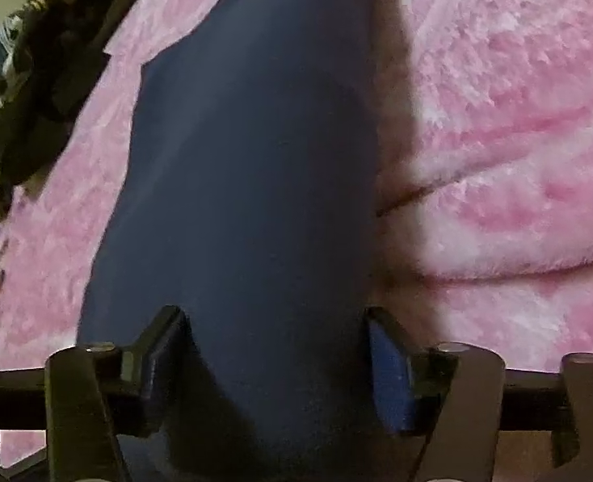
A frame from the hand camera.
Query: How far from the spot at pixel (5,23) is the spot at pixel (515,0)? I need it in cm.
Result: 73.8 centimeters
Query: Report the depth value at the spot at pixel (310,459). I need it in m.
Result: 0.112 meters
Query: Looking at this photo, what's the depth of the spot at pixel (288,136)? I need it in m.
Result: 0.152 meters
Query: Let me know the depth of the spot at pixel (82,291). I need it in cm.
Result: 42.6 centimeters
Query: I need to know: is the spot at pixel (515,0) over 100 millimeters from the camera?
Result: yes
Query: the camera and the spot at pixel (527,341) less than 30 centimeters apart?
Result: yes
